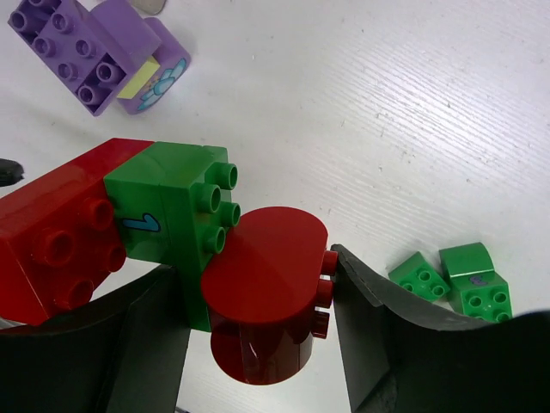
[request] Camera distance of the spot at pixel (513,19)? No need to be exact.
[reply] ~9 in
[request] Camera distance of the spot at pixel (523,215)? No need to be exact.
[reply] ~10 in
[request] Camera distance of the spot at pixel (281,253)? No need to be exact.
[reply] ~5 in
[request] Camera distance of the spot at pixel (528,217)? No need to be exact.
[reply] ~10 in
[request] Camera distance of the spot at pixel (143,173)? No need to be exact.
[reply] ~4 in
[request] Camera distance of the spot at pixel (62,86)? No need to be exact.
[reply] ~11 in
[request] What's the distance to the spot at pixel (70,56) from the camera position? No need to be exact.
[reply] ~7 in
